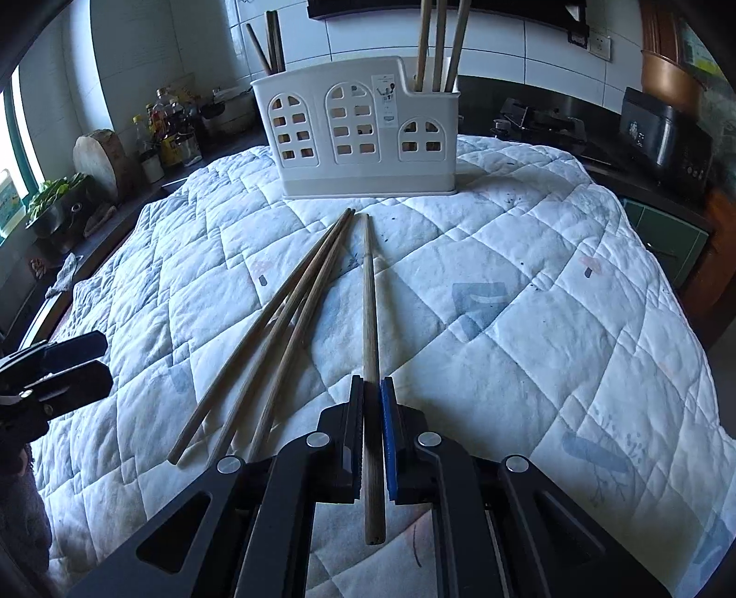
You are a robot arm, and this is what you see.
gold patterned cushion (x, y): No gold patterned cushion in this image.
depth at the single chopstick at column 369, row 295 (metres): 0.18
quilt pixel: column 509, row 258
